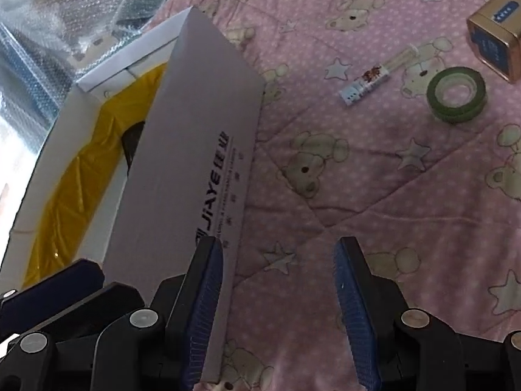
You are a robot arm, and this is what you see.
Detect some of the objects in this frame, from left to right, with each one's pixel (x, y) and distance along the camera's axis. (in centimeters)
1. yellow plastic bag: [67, 215]; 39.2 cm
2. small white tube: [374, 76]; 31.1 cm
3. green tape roll: [451, 77]; 26.9 cm

